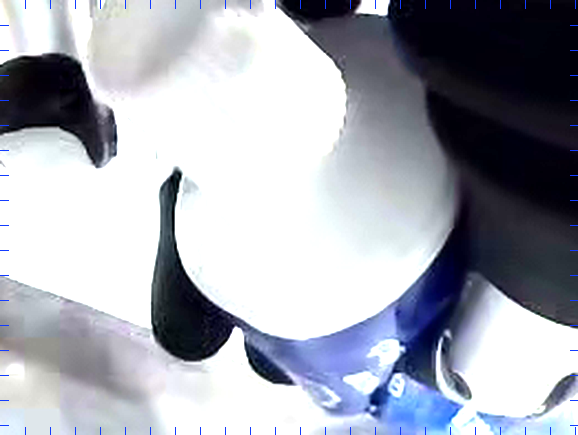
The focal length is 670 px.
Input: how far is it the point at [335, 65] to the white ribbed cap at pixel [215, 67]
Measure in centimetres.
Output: 1.8 cm
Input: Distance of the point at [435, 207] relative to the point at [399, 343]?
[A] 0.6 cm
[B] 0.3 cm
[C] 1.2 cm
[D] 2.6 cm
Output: D
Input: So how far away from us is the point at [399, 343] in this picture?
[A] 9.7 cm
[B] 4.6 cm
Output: A
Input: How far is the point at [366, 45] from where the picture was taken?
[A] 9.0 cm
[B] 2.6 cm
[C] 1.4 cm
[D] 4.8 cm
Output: A
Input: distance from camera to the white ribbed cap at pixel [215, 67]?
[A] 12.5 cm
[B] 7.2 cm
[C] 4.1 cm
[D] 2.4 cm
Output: B
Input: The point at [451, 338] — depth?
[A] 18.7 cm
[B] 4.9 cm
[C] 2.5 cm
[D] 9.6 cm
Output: D
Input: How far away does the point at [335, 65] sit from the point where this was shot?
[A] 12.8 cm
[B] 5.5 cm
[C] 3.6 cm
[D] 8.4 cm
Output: D
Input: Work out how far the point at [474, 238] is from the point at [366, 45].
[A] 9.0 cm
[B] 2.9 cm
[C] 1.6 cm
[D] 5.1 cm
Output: B
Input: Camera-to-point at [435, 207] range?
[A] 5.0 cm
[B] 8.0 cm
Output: B
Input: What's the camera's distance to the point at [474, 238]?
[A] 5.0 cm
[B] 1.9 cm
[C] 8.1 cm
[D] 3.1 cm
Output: C
